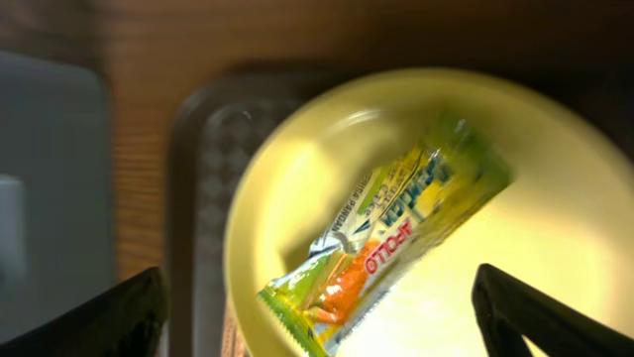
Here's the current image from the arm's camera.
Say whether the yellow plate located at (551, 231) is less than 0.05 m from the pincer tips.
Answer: no
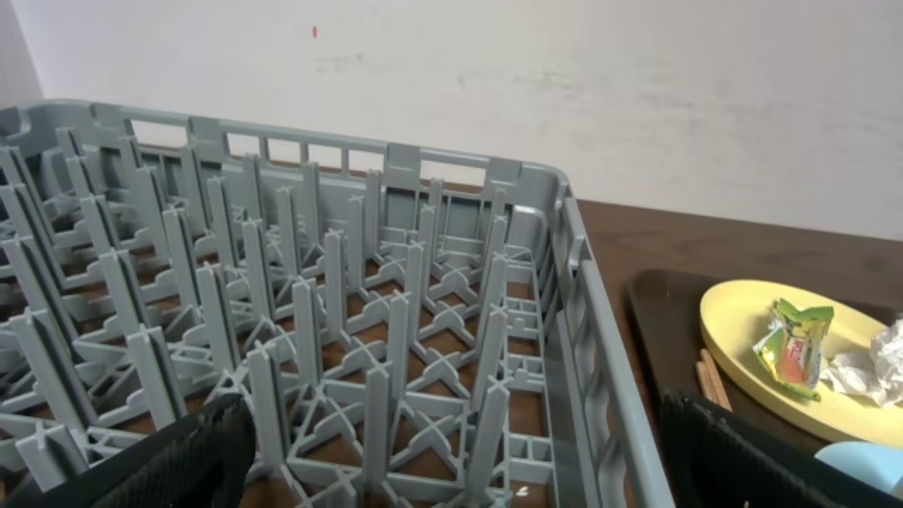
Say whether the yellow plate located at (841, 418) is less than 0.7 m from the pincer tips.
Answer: yes
